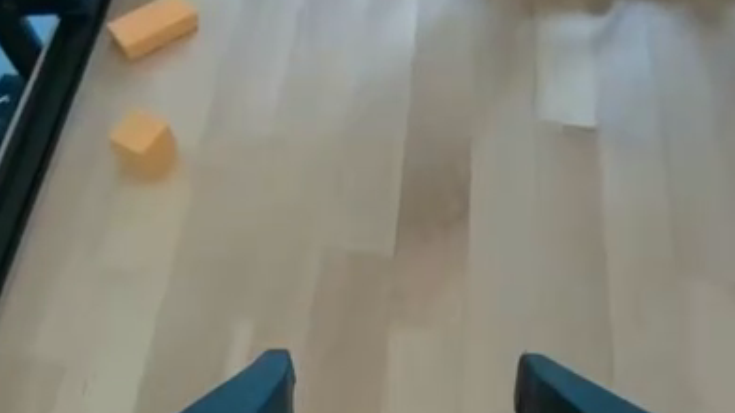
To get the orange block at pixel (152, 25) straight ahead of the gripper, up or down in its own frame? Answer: up
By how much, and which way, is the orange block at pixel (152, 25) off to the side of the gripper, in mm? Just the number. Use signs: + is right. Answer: -165
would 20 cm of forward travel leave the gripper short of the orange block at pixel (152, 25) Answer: Yep.
